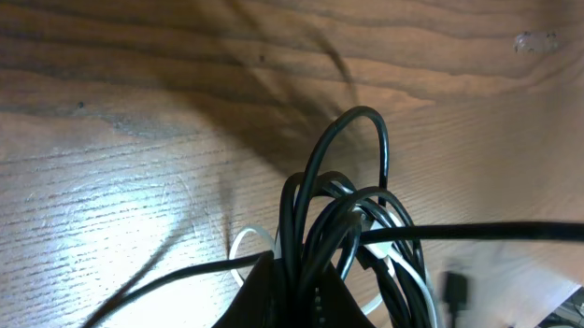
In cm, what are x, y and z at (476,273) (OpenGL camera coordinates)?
(21.9, -13.0, -35.6)

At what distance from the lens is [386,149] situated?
0.206m

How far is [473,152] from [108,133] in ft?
0.931

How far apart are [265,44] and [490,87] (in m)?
0.213

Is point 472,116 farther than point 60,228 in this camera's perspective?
Yes

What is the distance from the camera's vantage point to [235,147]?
0.157 metres

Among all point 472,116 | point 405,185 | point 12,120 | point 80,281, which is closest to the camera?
point 12,120

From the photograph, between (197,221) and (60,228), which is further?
(197,221)

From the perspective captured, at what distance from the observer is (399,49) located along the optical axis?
0.194 meters

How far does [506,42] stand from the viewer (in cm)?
25.2

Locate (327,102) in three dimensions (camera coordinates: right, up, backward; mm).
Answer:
(21, 36, -178)

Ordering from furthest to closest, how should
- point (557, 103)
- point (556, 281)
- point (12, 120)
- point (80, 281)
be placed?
point (556, 281), point (557, 103), point (80, 281), point (12, 120)

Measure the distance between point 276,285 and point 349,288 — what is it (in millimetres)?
180

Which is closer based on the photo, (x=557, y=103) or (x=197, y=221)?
(x=197, y=221)

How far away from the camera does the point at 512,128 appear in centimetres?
30.0

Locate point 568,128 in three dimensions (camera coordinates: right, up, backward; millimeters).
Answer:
(345, 44, -371)

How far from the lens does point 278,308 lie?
7.7cm

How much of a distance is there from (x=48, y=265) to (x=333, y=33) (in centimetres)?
17.5

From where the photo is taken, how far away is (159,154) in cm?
13.9

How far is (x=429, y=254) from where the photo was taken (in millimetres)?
288

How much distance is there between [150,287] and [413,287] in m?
0.130

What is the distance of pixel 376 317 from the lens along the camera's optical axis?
0.272 metres

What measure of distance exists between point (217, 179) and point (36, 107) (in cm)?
7.7
